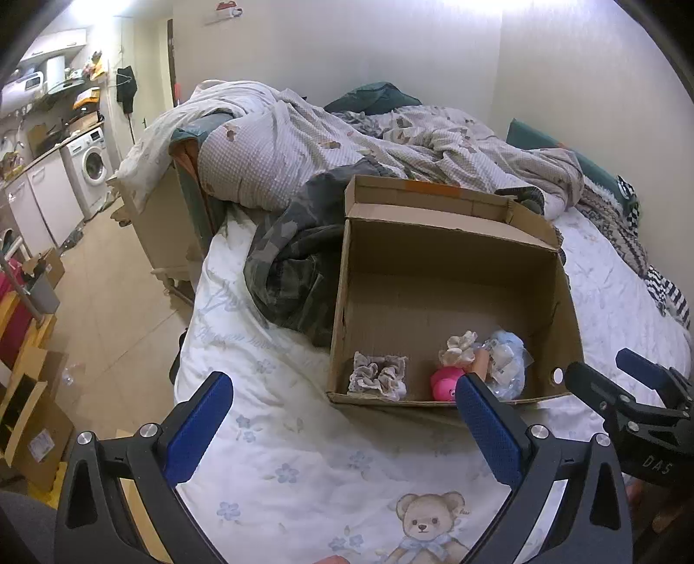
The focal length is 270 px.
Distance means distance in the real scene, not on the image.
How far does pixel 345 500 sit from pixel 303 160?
56.6 centimetres

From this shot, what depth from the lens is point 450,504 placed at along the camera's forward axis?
195mm

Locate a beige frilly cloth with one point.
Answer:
(378,375)

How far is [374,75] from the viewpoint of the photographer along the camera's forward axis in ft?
3.894

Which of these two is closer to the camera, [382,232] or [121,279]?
[382,232]

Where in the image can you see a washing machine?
(93, 167)

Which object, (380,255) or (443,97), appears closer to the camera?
(380,255)

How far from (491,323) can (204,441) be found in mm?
360

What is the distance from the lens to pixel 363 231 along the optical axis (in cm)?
29.5

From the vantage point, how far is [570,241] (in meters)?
0.566

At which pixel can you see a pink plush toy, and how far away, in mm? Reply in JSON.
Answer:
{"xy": [444, 384], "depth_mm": 255}

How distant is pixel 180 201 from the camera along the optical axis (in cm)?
64.1

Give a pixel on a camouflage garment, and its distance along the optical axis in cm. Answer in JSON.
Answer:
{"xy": [295, 269], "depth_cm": 34.9}

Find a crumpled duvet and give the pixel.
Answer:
(347,143)

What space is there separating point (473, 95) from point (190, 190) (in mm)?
1814

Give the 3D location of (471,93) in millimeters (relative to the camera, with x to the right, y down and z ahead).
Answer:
(850, -1345, 1247)

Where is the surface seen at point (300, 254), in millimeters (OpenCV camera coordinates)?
(-61, -57, 366)

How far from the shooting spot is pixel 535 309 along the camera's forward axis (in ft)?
1.035

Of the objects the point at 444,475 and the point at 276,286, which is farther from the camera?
the point at 276,286

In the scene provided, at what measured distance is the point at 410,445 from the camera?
24.4 centimetres

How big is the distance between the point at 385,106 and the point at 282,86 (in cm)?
61.8

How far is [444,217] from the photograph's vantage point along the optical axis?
337 mm

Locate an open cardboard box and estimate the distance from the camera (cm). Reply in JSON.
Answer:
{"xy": [455, 243], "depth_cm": 29.0}
